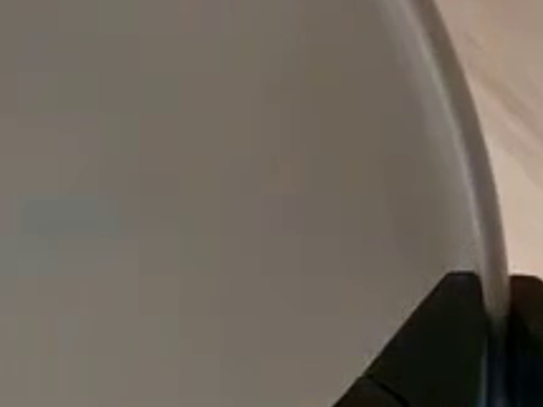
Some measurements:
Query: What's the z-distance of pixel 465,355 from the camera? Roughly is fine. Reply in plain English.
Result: About 8 cm from the camera.
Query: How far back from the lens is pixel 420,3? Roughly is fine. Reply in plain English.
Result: Estimated at 10 cm.
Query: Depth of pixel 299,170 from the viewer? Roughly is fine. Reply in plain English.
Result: Close to 12 cm.
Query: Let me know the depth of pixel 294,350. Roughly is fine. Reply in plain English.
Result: About 13 cm.
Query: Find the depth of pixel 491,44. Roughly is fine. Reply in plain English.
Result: About 30 cm from the camera.
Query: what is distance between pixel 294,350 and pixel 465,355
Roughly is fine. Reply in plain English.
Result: 5 cm
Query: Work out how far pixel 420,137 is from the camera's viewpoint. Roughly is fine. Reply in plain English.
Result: It's 10 cm away.
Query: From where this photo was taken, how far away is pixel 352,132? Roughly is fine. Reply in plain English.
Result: The camera is 11 cm from pixel 352,132.
